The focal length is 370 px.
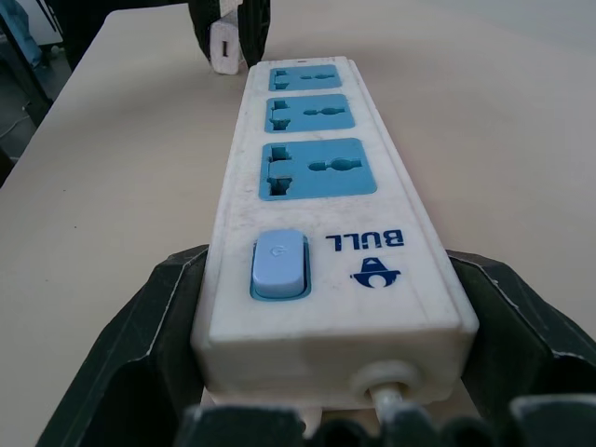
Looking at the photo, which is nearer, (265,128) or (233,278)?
(233,278)

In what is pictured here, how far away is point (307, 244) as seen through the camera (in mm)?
84

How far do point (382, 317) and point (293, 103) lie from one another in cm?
10.7

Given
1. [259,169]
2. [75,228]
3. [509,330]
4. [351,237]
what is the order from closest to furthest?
1. [509,330]
2. [351,237]
3. [259,169]
4. [75,228]

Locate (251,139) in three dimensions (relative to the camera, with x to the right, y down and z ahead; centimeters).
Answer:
(-1.5, -3.0, 13.0)

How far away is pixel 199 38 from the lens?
0.260 meters

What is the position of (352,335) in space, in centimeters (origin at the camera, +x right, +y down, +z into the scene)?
(1.1, 2.1, 6.7)

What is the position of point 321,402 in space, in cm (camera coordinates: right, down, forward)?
(0.6, 3.9, 7.8)

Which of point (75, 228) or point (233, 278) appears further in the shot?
point (75, 228)

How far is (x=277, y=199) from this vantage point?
10.0 centimetres

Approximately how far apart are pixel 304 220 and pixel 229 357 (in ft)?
0.123

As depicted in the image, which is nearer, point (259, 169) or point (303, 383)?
point (303, 383)

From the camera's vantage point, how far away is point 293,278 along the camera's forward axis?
0.072m

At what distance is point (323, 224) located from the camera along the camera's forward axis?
0.089 metres

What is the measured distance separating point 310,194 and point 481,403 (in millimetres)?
61

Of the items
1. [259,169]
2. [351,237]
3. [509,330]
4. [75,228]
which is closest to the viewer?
[509,330]

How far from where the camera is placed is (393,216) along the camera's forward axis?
90 mm

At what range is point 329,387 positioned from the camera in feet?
0.247

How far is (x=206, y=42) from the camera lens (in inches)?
10.25

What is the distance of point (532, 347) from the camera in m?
0.059

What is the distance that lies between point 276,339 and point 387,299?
0.075 feet

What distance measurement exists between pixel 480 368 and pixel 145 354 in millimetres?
61
